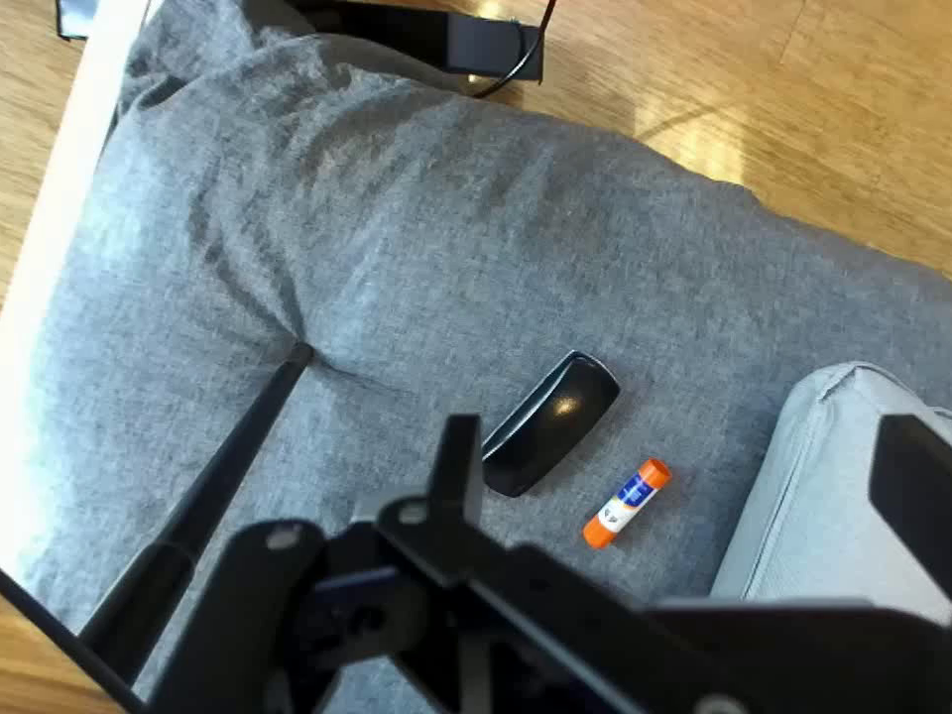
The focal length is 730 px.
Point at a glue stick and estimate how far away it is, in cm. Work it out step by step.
Location: (650, 479)
Edges: (588, 542), (664, 464)
Apparent size = √((664 - 588)² + (542 - 464)²) = 109 px
Actual size ≈ 10.9 cm
Distance = focal length × actual size / apparent size = 730 × 10.9 / 109 = 73.0 cm
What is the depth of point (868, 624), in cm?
9.2
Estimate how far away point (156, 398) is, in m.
0.658
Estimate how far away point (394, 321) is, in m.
0.674
